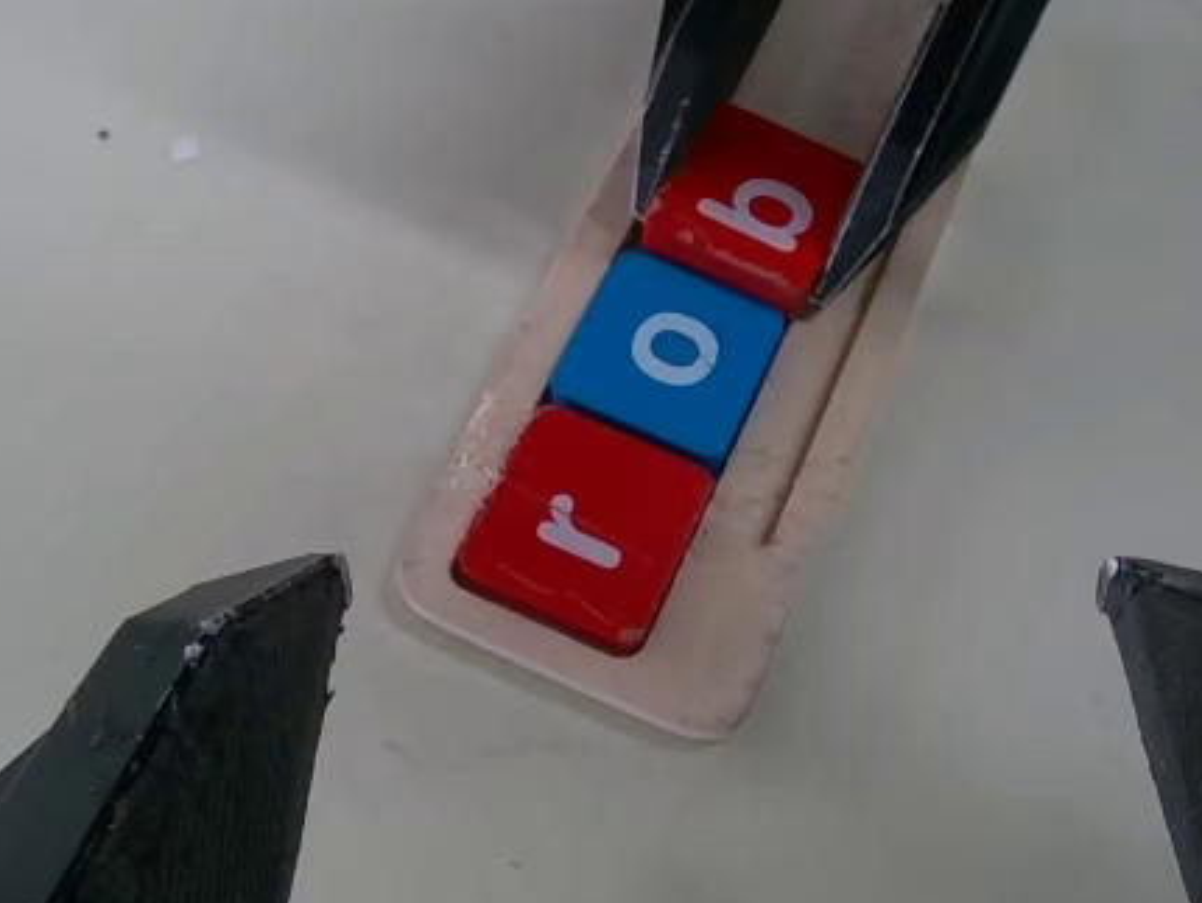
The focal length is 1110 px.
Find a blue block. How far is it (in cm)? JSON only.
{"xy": [666, 359], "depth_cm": 18.1}
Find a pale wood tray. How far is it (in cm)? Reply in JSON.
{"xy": [834, 57], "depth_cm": 21.3}
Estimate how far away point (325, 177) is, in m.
0.202
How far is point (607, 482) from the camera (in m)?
0.173
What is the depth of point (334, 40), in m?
0.214
